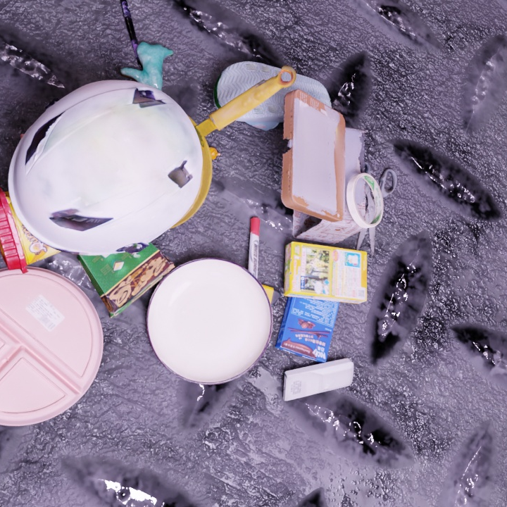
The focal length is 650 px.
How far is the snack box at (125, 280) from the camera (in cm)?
93.9
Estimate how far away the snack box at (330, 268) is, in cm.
106.9
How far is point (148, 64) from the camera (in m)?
1.057
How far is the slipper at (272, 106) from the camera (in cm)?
111.7
